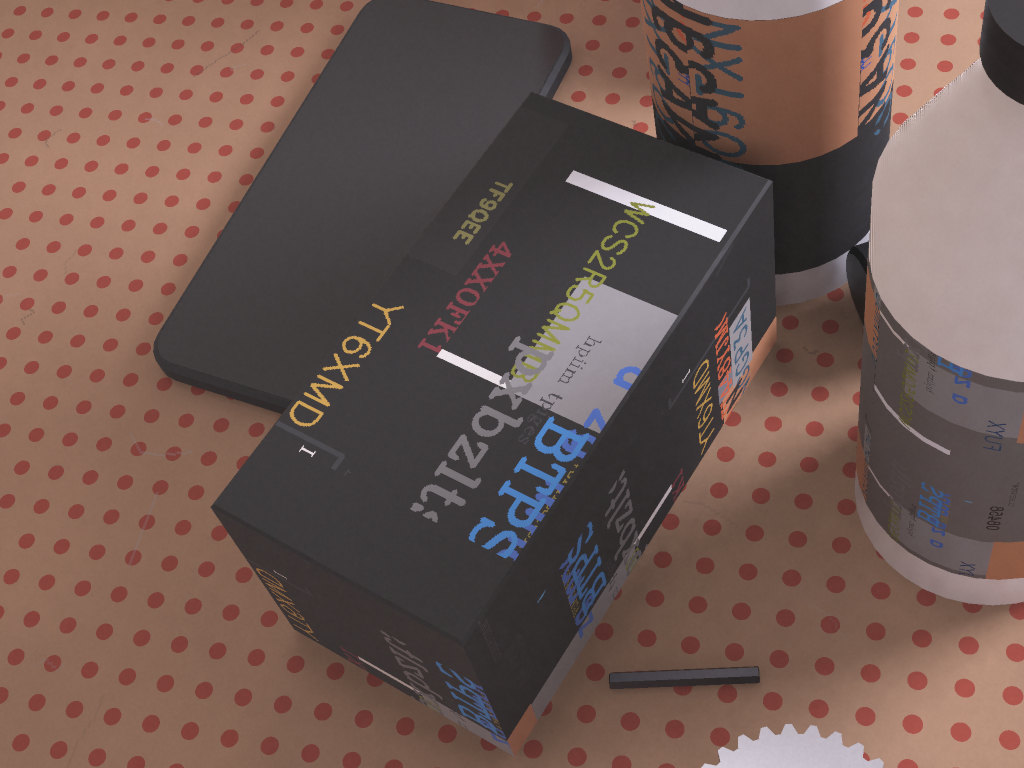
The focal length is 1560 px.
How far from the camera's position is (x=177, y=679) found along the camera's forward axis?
1.340 ft

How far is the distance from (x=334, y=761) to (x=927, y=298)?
0.191 metres

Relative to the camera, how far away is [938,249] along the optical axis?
288 mm

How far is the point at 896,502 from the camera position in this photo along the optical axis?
36.6 centimetres

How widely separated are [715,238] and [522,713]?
0.402 ft

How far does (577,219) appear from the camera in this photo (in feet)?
1.241

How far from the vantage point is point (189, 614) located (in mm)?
418

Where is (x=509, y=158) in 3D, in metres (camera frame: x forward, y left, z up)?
(0.392, 0.001, 0.057)

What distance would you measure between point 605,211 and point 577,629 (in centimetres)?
10.3

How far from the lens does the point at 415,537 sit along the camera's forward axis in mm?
339

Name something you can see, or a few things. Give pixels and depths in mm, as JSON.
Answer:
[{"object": "box", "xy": [513, 414], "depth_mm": 352}, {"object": "phone", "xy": [352, 190], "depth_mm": 478}]

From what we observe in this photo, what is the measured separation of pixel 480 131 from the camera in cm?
48.3

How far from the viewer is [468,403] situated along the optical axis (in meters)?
0.355

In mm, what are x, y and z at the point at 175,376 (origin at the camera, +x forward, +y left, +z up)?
(456, 98, 2)

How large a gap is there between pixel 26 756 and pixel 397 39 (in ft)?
0.823

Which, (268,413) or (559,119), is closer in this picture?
(559,119)

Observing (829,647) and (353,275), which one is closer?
(829,647)
